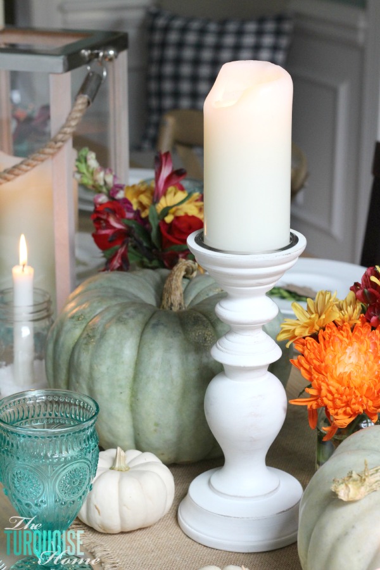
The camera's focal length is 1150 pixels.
<question>Judging by the image, how wide do you think the white mini pumpkin @ (x=127, y=491) is, in cm?</question>
<answer>8.5 centimeters or so.</answer>
<question>Please, the length of the white pillar candle @ (x=247, y=158), in cm?</question>
<answer>It comes to about 15.7 centimeters.</answer>
<question>Please, the length of the black and white checkered pillow, in cm?</question>
<answer>It comes to about 47.6 centimeters.</answer>
<question>is the floral arrangement @ (x=141, y=214) over 9 centimeters wide</question>
<answer>Yes.</answer>
<question>Teleop here, how wide is the white pillar candle @ (x=247, y=158) so I can set the jaws, in cm?</question>
<answer>6.8 centimeters wide.</answer>
